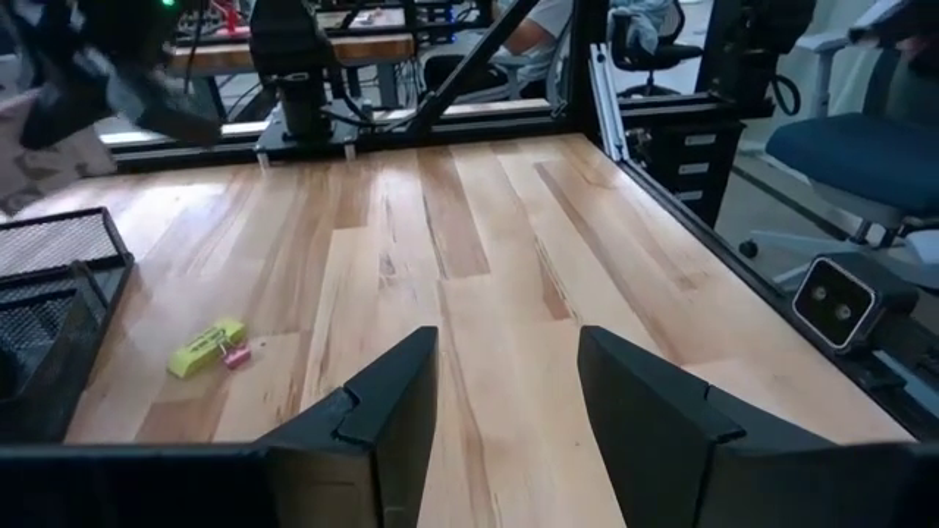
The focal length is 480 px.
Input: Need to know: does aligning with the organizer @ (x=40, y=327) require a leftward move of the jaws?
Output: yes
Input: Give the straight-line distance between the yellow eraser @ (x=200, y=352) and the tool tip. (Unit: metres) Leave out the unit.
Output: 0.271
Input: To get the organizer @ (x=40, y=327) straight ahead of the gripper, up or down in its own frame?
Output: down
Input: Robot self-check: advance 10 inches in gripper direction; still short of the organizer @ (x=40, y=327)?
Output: no
